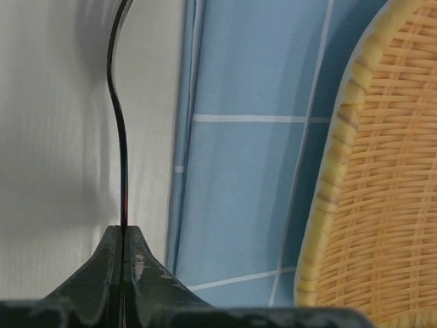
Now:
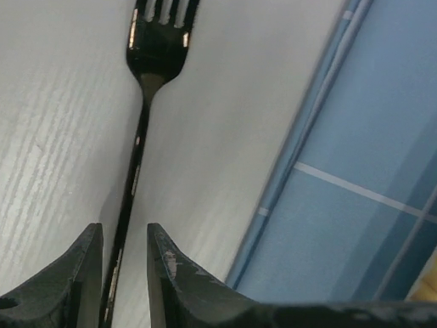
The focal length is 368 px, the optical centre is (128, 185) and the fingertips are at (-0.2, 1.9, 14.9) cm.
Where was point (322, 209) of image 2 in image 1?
[228, 146]
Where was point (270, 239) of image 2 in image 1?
[192, 191]
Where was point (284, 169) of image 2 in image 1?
[185, 125]
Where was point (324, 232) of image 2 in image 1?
[236, 166]
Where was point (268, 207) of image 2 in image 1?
[182, 164]
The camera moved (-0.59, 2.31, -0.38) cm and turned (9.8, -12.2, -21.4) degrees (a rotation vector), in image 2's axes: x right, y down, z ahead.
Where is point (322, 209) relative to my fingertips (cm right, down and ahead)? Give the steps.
Same point in image 1: (228, 146)
Lens distortion: small
With the camera's turn undone = (228, 146) rotated by (-9.8, 12.2, 21.4) degrees = (314, 266)
Parallax in y = 266 - 209 = 57 px
Pixels from centre = 266 - 185 = 81 px
Depth = (focal length * move down - pixels from centre * move ahead) / parallax = (368 * 2.31 - 81 * (-0.38)) / 57 = (850.08 - (-30.78)) / 57 = 880.86 / 57 = 15.5 cm
Right of the camera = (x - centre x) * depth / focal length = (322 - 128) * 15.5 / 368 = 8.2 cm
Down from the camera = (y - centre y) * depth / focal length = (209 - 185) * 15.5 / 368 = 1.0 cm
From the fingertips = (right, down, depth) - fingertips = (8.2, 1.0, 15.5) - (-0.2, 1.9, 14.9) = (8.4, -0.9, 0.6) cm
If I closed now, would that point be between the fingertips? no
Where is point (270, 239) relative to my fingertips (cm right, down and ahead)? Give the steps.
Same point in image 1: (192, 191)
Lens distortion: small
With the camera's turn undone = (192, 191) rotated by (-9.8, 12.2, 21.4) degrees = (258, 296)
Parallax in y = 296 - 239 = 57 px
Pixels from centre = 296 - 185 = 111 px
Depth = (focal length * move down - pixels from centre * move ahead) / parallax = (368 * 2.31 - 111 * (-0.38)) / 57 = (850.08 - (-42.18)) / 57 = 892.26 / 57 = 15.7 cm
Right of the camera = (x - centre x) * depth / focal length = (270 - 128) * 15.7 / 368 = 6.1 cm
Down from the camera = (y - centre y) * depth / focal length = (239 - 185) * 15.7 / 368 = 2.3 cm
From the fingertips = (right, down, depth) - fingertips = (6.1, 2.3, 15.7) - (-0.2, 1.9, 14.9) = (6.3, 0.4, 0.8) cm
If I closed now, would that point be between the fingertips? no
